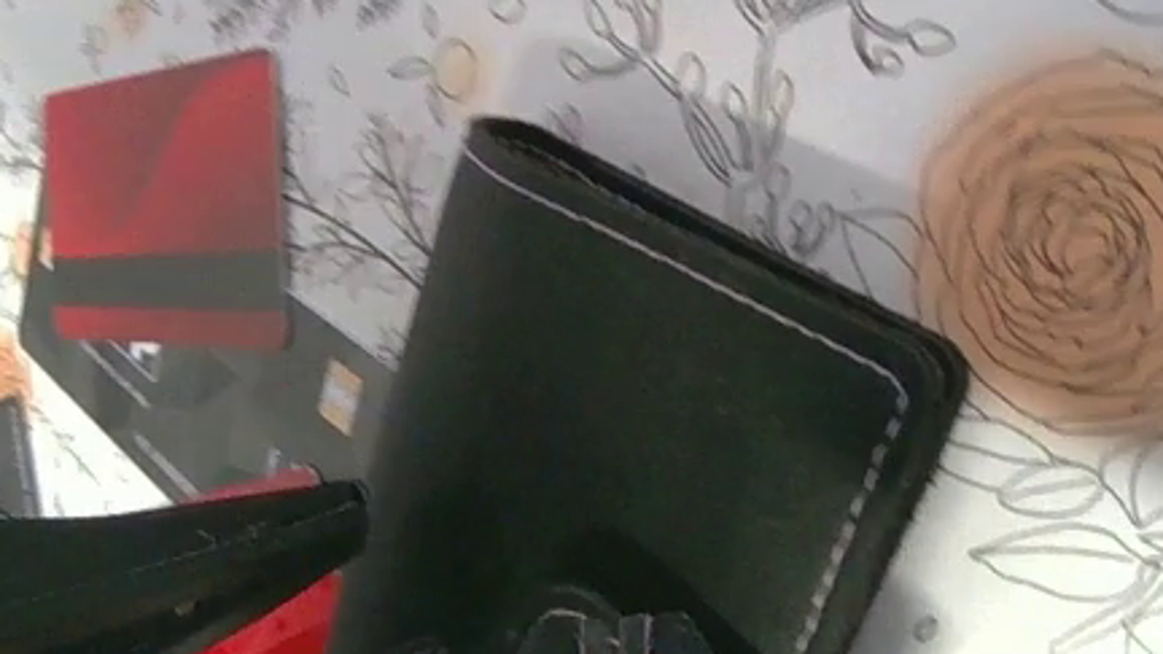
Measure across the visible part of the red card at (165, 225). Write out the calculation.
Actual size ~ 5.4 cm
Edges: (160, 71), (169, 343)
Size in pixels = sqrt((169 - 160)**2 + (343 - 71)**2) = 272 px
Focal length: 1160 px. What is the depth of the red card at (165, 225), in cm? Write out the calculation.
Distance from the camera = focal length * actual size / size in pixels = 1160 * 5.4 / 272 = 23.0 cm
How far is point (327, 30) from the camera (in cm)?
19.5
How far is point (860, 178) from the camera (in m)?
0.135
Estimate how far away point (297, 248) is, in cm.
20.3
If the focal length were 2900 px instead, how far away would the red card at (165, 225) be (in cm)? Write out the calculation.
Distance from the camera = focal length * actual size / size in pixels = 2900 * 5.4 / 272 = 57.6 cm
